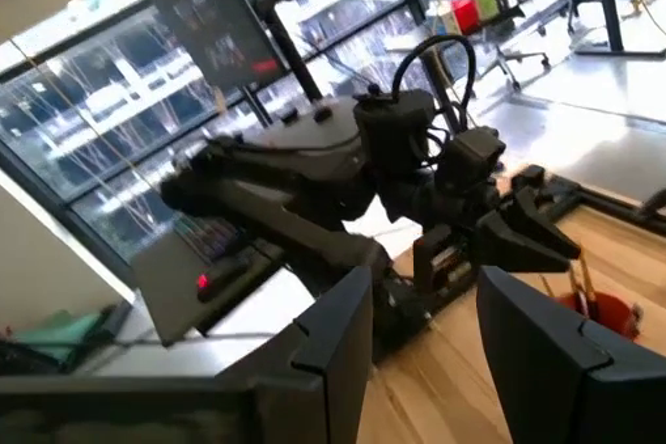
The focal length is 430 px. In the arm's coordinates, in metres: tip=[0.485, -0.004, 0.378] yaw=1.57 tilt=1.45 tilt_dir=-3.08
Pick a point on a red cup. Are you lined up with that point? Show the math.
Red cup: at (619, 318)
Going straight down, the gripper lands: below the picture
Error right in the picture ≈ 0.076 m
Error up in the picture ≈ 0.195 m
Picture right, in the arm's axes = (cos(yaw), sin(yaw)) = (cos(1.57), sin(1.57)) = (0.001, 1.000)
Picture up, in the arm's axes = (-sin(yaw), cos(yaw)) = (-1.000, 0.001)
Move = error right × picture right + error up × picture up = 0.076 × (0.001, 1.000) + 0.195 × (-1.000, 0.001) = (-0.195, 0.076) m
New position = tip + move = (0.485, -0.004) + (-0.195, 0.076) = (0.290, 0.072) m
Distance to move = √((-0.195)² + 0.076²) = 0.209 m
Lined up (within 0.02 m)? 0.209 ≥ 0.02, so no
